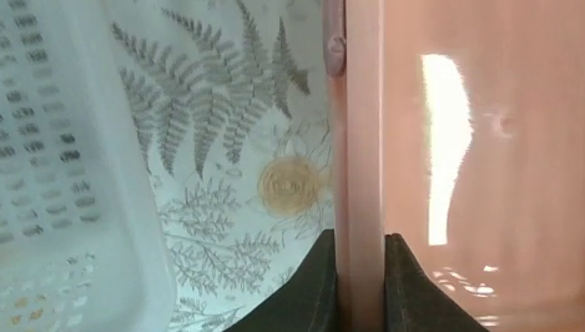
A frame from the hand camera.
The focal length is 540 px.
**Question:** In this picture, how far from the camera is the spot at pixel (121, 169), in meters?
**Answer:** 0.340 meters

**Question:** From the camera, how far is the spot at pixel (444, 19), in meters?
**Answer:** 0.260 meters

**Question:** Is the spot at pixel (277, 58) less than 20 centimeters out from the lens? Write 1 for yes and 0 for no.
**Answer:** 0

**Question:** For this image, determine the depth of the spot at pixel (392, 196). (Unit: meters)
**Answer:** 0.275 meters

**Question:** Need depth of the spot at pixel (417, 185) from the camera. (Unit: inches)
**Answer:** 10.9 inches

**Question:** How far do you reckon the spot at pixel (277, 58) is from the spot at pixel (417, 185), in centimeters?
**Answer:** 12.4 centimeters

